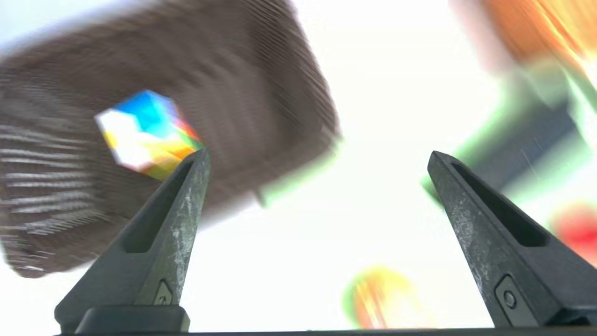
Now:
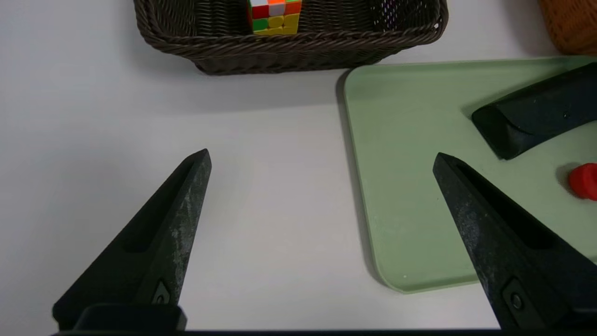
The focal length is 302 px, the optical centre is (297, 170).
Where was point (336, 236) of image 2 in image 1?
out of view
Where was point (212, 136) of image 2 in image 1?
hidden
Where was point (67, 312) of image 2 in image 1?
on the gripper
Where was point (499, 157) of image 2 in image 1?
hidden
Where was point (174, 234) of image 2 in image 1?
on the gripper
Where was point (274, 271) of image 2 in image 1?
out of view
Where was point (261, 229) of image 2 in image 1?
out of view
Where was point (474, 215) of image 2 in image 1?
on the gripper
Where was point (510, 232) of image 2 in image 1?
on the gripper
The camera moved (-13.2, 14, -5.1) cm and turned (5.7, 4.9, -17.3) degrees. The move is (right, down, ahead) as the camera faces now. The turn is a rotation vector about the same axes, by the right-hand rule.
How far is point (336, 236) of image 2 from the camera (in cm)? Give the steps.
In image 1: out of view, so can't triangulate
Estimated depth ≈ 32.6 cm
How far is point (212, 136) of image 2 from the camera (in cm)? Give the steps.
In image 1: hidden, so can't triangulate
Estimated depth ≈ 34.4 cm
